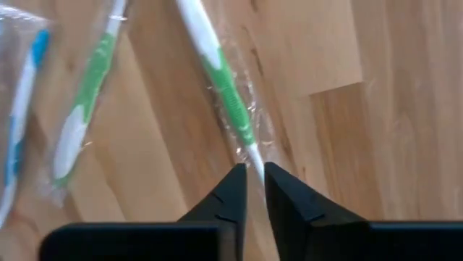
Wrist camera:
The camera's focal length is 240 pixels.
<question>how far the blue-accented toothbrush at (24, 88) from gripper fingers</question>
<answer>0.169 meters</answer>
